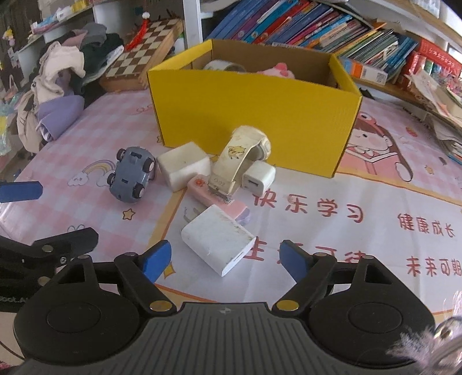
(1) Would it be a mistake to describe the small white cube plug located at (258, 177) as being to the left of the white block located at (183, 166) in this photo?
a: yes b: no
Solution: a
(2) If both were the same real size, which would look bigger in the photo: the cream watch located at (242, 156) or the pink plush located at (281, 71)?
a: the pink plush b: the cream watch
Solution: b
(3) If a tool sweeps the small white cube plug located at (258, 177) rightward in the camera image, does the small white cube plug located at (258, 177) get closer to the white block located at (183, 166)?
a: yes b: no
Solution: b
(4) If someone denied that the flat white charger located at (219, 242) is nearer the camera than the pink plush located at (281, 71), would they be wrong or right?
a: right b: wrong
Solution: b
